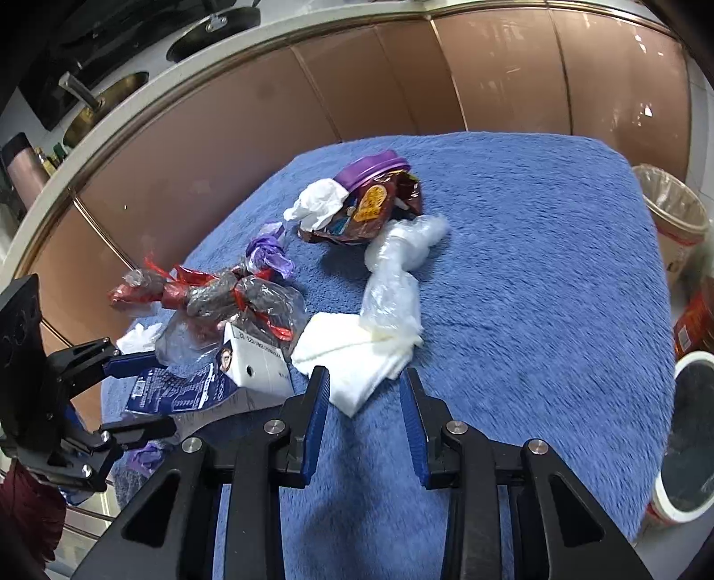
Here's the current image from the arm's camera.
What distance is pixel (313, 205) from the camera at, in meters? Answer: 0.220 meters
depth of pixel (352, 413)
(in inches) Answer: 5.3 inches
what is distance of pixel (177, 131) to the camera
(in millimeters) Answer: 371 millimeters
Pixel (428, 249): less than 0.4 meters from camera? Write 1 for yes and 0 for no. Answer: 1
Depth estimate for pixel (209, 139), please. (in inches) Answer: 16.8 inches
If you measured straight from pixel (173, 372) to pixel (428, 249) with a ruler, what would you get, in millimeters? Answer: 192 millimeters
